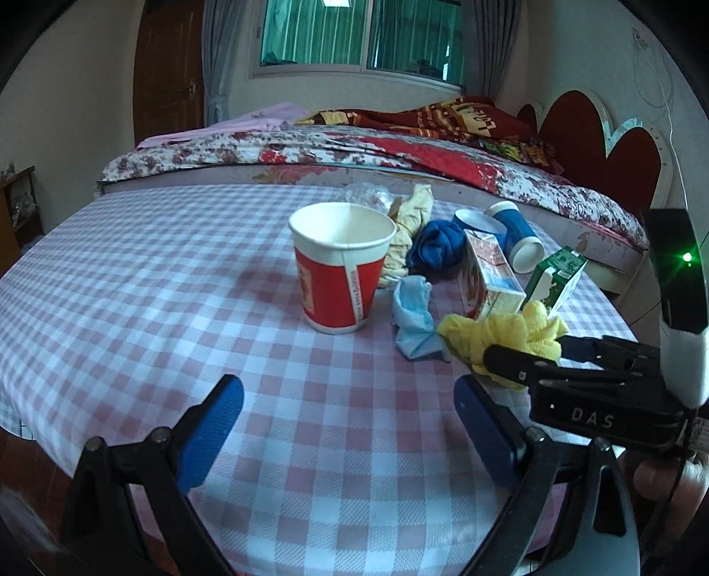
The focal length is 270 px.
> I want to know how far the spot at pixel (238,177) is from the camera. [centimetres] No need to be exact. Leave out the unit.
53
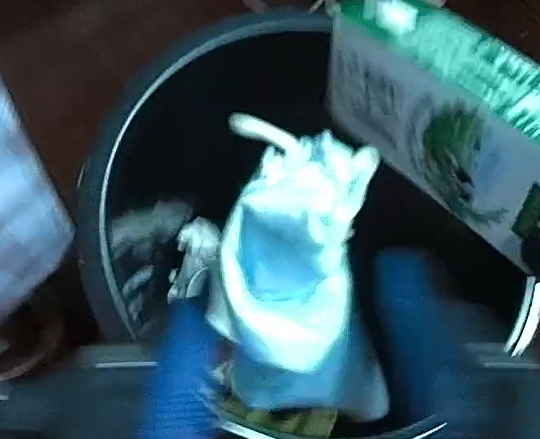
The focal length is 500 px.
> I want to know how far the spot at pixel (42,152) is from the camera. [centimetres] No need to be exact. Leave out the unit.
47
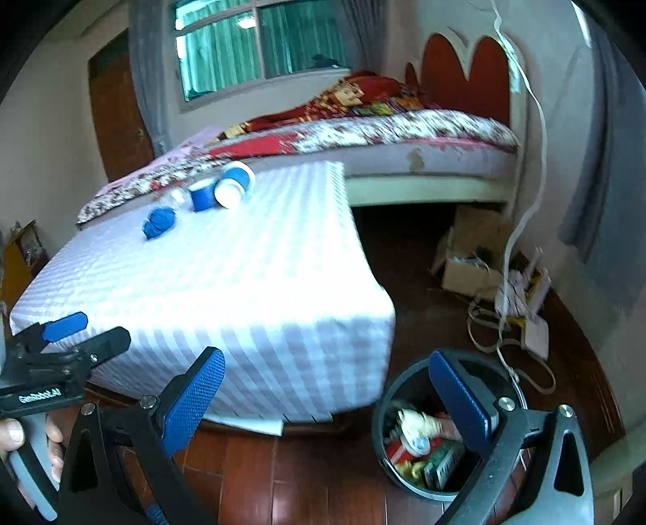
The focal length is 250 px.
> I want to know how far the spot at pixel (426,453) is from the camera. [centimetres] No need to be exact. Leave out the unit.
36
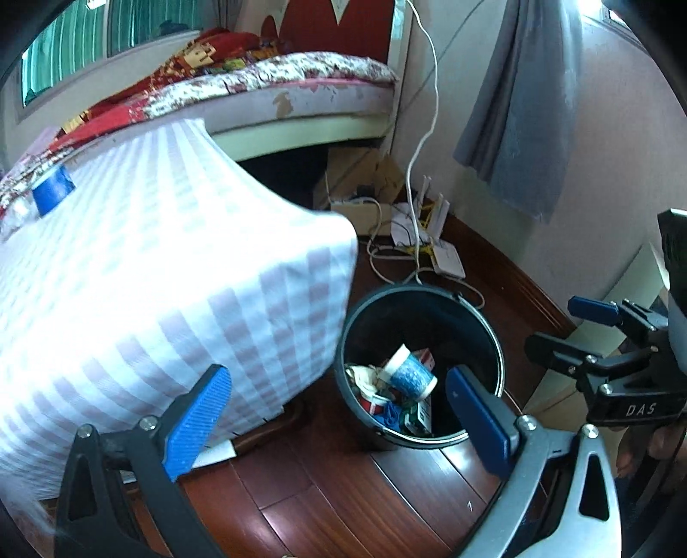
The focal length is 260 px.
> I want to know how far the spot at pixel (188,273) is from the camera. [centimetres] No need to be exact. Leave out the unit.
12
